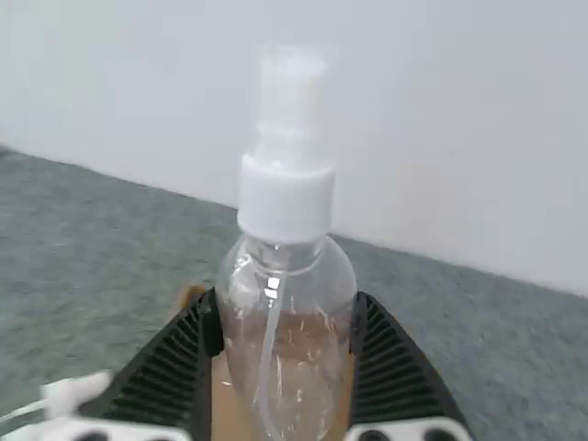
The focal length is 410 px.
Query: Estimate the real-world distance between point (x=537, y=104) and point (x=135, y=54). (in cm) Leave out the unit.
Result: 46.4
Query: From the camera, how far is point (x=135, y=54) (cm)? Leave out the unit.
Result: 50.5
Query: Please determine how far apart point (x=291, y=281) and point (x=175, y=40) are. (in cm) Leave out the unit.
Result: 44.8
